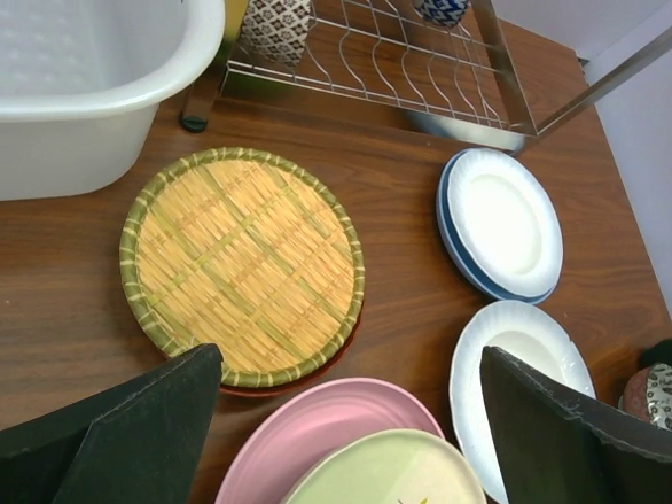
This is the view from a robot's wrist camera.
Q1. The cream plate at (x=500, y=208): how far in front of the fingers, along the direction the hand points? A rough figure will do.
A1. About 34cm.

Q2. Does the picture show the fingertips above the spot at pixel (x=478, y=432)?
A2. Yes.

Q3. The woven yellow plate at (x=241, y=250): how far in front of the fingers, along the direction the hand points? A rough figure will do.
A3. About 16cm.

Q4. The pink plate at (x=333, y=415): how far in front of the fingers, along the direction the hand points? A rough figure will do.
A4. About 7cm.

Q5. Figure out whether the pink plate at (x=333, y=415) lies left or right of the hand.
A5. Left.

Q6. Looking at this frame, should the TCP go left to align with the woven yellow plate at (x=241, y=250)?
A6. Yes.

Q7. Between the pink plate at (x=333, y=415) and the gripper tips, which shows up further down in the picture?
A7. The pink plate at (x=333, y=415).

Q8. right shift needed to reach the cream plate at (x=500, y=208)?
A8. Yes.

